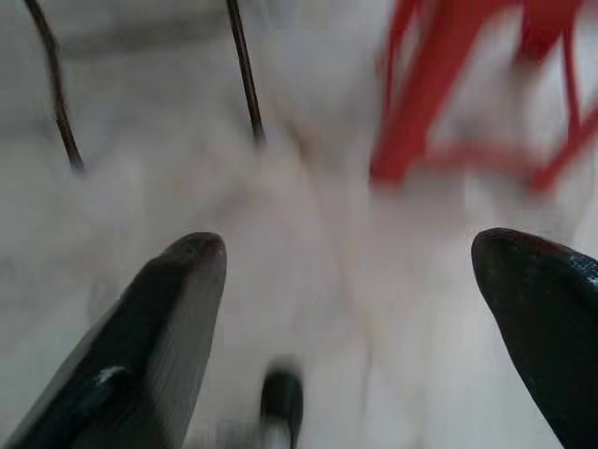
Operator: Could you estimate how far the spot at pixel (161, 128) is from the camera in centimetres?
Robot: 84.3
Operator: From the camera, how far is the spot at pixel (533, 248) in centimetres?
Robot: 7.7
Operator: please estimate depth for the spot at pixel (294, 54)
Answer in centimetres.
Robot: 85.5
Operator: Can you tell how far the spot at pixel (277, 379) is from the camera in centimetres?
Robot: 63.1
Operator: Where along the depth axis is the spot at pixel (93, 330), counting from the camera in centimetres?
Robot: 6.1
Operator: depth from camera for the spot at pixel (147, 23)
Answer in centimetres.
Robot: 89.2
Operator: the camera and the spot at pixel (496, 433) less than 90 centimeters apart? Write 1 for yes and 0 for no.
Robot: 1
